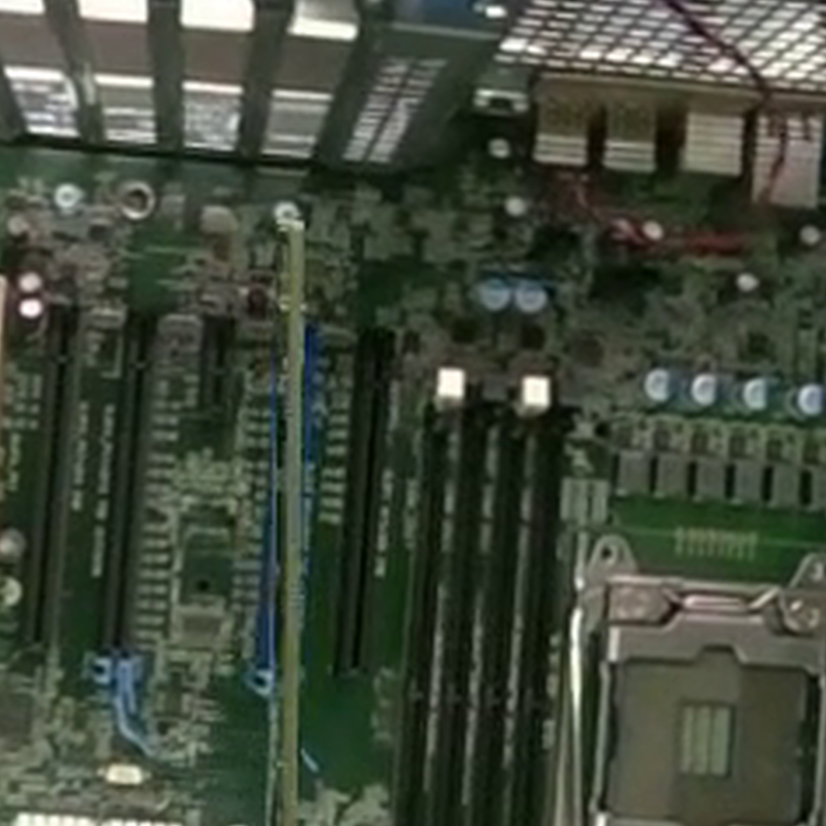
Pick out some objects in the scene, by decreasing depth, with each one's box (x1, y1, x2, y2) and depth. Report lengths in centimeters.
1. black memory slot: [98, 312, 158, 654], 35.9 cm
2. black memory slot: [332, 329, 396, 676], 35.5 cm
3. black memory slot: [24, 304, 80, 648], 35.4 cm

